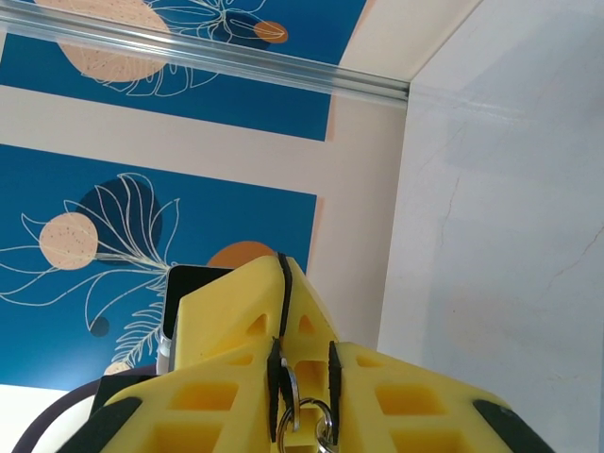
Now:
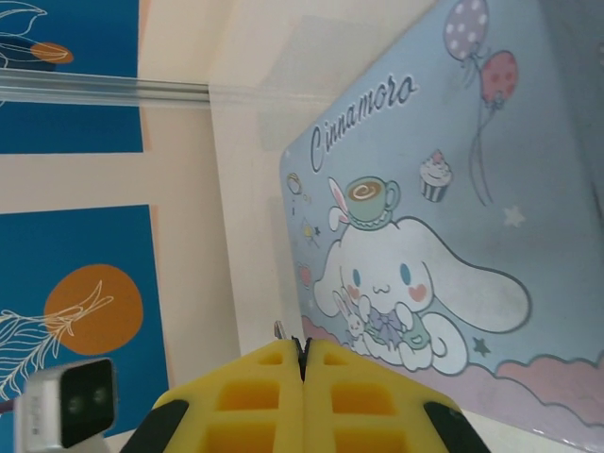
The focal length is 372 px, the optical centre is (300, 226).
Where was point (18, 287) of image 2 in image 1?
[188, 244]
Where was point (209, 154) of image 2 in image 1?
[388, 156]
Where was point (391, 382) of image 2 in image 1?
on the gripper
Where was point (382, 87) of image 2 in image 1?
out of view
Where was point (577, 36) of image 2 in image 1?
out of view
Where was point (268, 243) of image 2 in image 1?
[456, 280]
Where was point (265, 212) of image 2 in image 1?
[463, 243]
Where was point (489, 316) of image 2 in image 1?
out of view
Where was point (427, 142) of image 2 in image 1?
out of view
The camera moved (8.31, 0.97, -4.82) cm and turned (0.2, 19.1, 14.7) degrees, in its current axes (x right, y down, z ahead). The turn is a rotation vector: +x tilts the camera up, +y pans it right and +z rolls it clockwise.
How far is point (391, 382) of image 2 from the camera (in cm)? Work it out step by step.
In image 1: it moves with the camera, so can't triangulate
Depth ≈ 7.0 cm
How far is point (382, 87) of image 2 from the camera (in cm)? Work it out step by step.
In image 1: out of view, so can't triangulate
Depth ≈ 14.1 cm
